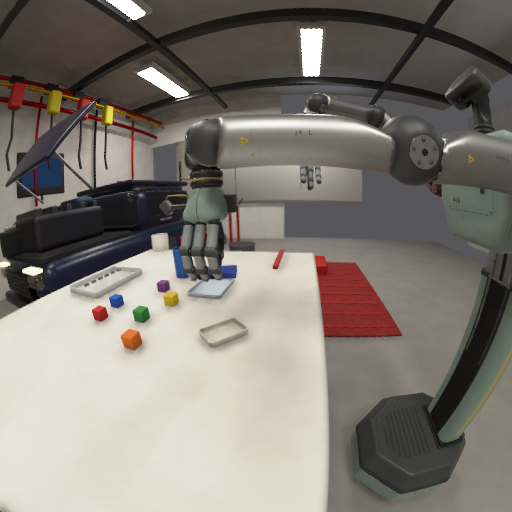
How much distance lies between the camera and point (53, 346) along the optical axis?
1.145 ft

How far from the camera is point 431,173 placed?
0.210 m

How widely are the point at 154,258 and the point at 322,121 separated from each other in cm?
105.0

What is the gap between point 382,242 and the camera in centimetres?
534.6

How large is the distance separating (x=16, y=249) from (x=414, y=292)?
14.928ft

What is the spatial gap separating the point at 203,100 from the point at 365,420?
7.053m

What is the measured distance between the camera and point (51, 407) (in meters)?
0.202

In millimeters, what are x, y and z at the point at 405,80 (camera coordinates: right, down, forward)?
(3364, -3949, 3295)

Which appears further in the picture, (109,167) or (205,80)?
(109,167)

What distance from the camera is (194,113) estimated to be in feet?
18.301

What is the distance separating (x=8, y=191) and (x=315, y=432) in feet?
15.957

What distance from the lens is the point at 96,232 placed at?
80.31 inches

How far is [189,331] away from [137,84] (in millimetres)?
5741

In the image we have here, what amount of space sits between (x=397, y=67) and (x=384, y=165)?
446.0 centimetres

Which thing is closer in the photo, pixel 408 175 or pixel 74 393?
pixel 408 175

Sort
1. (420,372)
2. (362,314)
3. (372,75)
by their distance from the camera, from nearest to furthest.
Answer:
(420,372) → (362,314) → (372,75)

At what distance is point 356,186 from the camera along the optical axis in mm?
5232

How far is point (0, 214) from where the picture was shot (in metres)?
2.032

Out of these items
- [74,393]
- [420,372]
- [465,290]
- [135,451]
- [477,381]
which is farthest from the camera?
[465,290]

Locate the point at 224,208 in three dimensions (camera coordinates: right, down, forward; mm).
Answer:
(-53, -80, 377)

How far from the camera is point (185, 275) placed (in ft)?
2.595

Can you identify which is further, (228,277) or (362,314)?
(362,314)

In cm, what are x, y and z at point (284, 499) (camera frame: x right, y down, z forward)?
(2.9, 24.8, 13.7)
